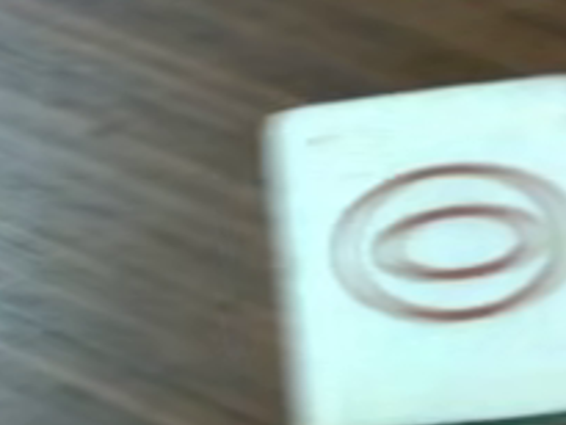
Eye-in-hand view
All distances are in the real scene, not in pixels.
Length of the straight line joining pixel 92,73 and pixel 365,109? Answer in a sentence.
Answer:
That's roughly 5.0 cm.
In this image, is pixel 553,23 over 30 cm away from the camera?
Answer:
No.
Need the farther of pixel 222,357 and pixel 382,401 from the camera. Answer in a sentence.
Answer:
Pixel 222,357 is further.
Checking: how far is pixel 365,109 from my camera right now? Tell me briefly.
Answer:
Roughly 8.6 cm from the viewpoint.
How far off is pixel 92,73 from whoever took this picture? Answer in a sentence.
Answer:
Its depth is about 12.2 cm.
